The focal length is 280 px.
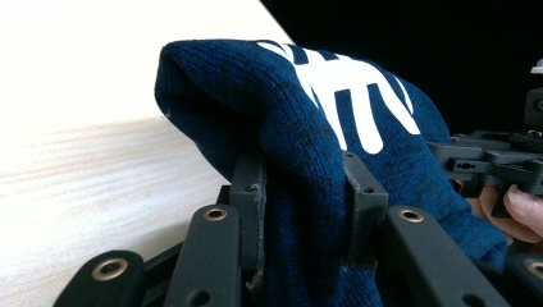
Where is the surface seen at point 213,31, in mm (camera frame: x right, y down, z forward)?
(-70, -146, 330)

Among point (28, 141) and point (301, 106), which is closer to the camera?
point (301, 106)

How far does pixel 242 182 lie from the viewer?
0.080 metres

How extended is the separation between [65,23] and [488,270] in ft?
0.962

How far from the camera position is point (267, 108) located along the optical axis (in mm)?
83

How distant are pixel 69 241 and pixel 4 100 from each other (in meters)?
0.096

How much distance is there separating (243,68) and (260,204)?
40 mm

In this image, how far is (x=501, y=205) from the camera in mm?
198

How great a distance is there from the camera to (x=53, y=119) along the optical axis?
0.171m

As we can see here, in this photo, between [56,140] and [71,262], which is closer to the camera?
[71,262]

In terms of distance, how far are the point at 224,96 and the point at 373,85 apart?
0.344 feet

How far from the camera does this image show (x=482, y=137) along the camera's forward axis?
0.226m

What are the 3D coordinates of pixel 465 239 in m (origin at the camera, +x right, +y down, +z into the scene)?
(0.114, 0.051, 0.162)

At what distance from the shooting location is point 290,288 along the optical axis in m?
0.083

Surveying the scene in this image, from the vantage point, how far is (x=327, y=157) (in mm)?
80

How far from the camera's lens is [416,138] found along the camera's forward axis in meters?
0.163

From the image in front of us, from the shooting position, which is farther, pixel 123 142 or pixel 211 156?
pixel 123 142

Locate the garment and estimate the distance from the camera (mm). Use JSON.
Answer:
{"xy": [307, 159], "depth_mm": 79}
